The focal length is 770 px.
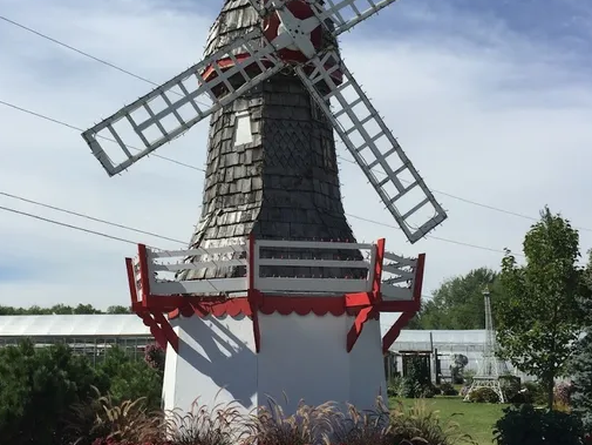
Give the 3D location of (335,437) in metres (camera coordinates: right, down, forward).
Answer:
(0.54, 2.95, 10.78)

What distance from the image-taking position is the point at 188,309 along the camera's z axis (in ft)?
38.0

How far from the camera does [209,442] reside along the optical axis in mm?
10253

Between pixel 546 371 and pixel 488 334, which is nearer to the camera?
pixel 546 371

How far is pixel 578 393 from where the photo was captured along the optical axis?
650 inches

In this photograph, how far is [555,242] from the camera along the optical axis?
70.9 feet

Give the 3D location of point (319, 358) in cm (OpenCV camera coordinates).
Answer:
(33, 197, 1136)

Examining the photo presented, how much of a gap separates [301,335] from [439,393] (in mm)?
27910

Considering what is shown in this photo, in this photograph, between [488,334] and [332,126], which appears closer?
[332,126]

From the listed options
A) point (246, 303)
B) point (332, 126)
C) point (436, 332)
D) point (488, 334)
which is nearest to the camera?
point (246, 303)

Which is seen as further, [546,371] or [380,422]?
[546,371]

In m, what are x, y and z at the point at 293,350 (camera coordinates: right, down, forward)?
(-0.04, 1.85, 11.27)

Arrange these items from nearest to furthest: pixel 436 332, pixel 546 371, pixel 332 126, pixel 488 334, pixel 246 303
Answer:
pixel 246 303 < pixel 332 126 < pixel 546 371 < pixel 488 334 < pixel 436 332

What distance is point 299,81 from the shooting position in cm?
1291

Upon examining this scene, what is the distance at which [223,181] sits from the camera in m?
12.7

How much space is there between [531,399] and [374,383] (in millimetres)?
22149

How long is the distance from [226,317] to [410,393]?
2594cm

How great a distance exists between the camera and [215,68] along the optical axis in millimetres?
12696

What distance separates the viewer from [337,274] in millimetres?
12009

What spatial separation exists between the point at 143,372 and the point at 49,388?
8.23 feet

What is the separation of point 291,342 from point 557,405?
1982cm

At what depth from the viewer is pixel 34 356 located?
11.6 meters

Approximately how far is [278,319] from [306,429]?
1736mm
